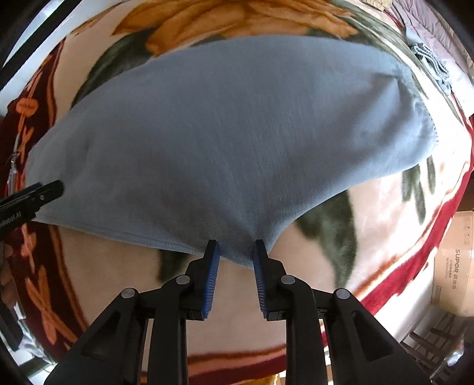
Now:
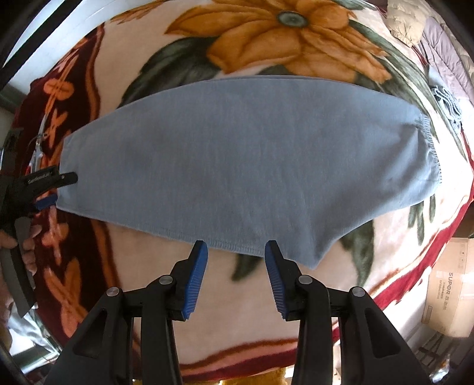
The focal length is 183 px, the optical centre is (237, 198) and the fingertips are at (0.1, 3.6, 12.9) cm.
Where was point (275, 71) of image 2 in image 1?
[208, 40]
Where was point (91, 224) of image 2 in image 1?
[49, 231]
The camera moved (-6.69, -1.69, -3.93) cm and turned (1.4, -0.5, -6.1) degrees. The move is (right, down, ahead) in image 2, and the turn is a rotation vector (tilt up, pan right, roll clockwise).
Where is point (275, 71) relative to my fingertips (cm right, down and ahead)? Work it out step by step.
Match in image 1: (208, 40)
Lens distortion: too large to triangulate
Depth ≈ 20.5 cm
Right of the camera ≈ 5.4 cm
Down from the camera ≈ -17.8 cm
From the fingertips = (right, down, depth) - fingertips = (5.4, -17.8, 20.5) - (0.1, 3.6, 12.9) = (5.3, -21.4, 7.6) cm
Would closing now pinch that exact spot? no
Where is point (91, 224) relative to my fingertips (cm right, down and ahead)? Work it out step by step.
Match in image 1: (49, 231)
Lens distortion: too large to triangulate
Depth ≈ 18.9 cm
Right of the camera ≈ -20.0 cm
Down from the camera ≈ 3.4 cm
From the fingertips = (right, down, depth) - fingertips = (-20.0, 3.4, 18.9) - (0.1, 3.6, 12.9) = (-20.1, -0.2, 6.0) cm
Would closing now pinch that exact spot? no
